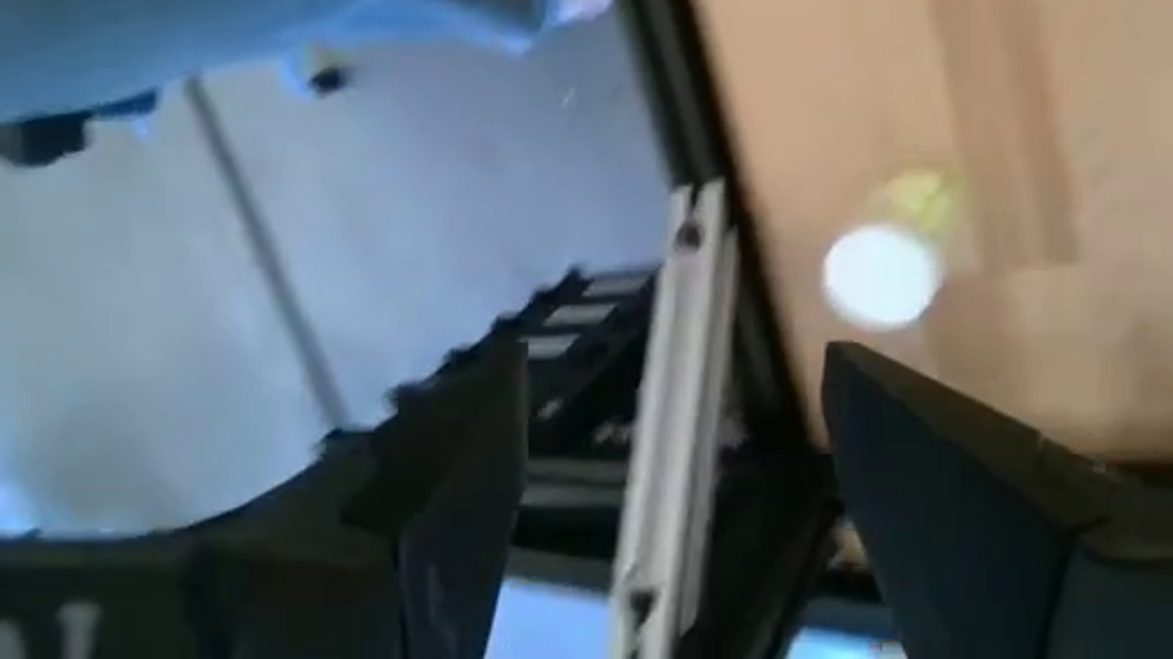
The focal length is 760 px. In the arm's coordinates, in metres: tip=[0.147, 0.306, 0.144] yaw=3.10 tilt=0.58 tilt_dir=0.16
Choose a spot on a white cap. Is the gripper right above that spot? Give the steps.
White cap: pixel (883, 266)
Going straight down, the gripper lands at: (936, 107)
Offset right in the image ≈ 0.007 m (measured in the arm's xy plane; from this camera angle, the point appears left of the landing spot)
Offset up in the image ≈ -0.022 m
Image right, in the arm's axes = (cos(yaw), sin(yaw)) = (cos(3.10), sin(3.10)) = (-0.999, 0.042)
Image up, in the arm's axes = (-sin(yaw), cos(yaw)) = (-0.042, -0.999)
Move = offset right · image right + offset up · image up = 0.007 · (-0.999, 0.042) + (-0.022) · (-0.042, -0.999) = (-0.006, 0.022) m
Goal = tip + move = (0.147, 0.306) + (-0.006, 0.022) = (0.141, 0.328) m
Length of the move = √((-0.006)² + 0.022²) = 0.023 m
Lined up (within 0.02 m)? 0.023 ≥ 0.02, so no
